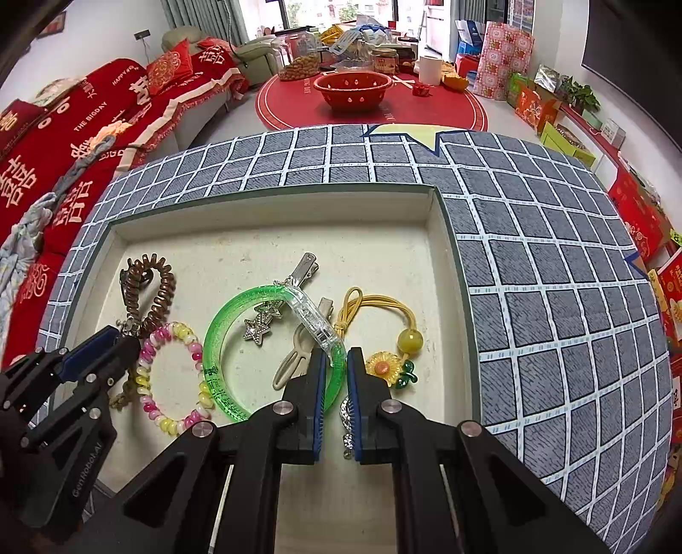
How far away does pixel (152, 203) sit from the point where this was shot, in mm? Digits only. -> 235
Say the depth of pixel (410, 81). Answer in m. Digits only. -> 0.609
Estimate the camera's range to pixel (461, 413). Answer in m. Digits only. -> 0.101
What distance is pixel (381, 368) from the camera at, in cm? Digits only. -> 12.2
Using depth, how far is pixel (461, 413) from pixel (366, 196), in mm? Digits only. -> 134
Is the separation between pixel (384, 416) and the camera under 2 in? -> no
